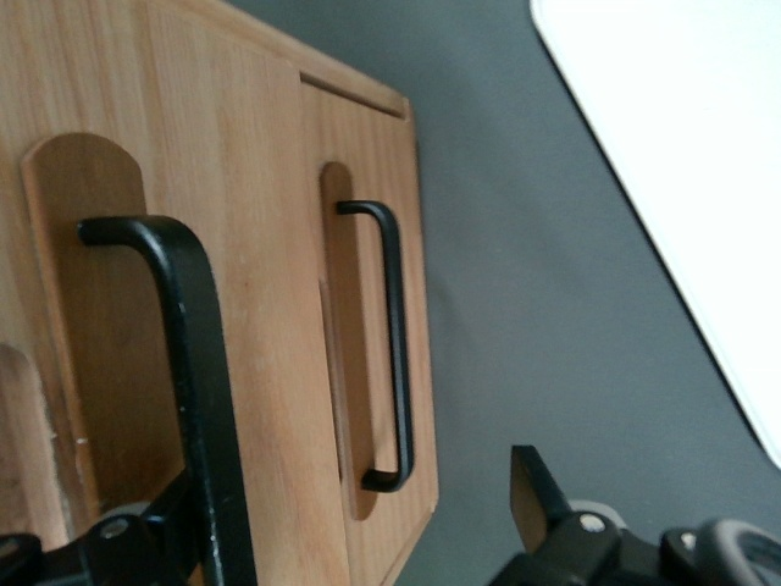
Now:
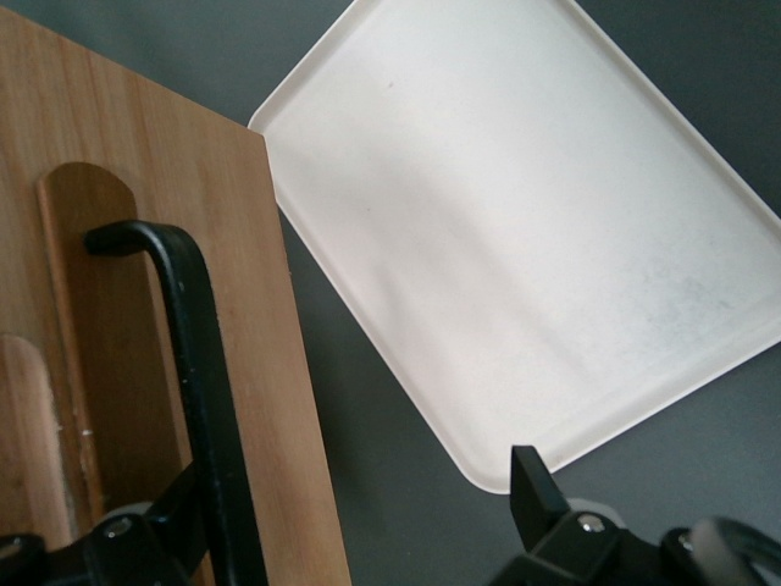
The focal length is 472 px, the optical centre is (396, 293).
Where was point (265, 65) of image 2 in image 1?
out of view
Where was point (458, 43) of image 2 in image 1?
out of view
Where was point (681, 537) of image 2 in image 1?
on the gripper
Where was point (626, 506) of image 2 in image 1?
out of view
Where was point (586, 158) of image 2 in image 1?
out of view
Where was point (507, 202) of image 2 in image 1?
out of view
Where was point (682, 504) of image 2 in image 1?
out of view
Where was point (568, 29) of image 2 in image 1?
out of view
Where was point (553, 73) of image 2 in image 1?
out of view
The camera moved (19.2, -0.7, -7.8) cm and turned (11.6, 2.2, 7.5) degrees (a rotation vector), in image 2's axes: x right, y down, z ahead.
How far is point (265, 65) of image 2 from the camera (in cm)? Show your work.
Same point in image 1: out of view, so can't triangulate
Depth ≈ 42.4 cm
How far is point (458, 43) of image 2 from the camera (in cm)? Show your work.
Same point in image 1: out of view, so can't triangulate
Depth ≈ 36.1 cm
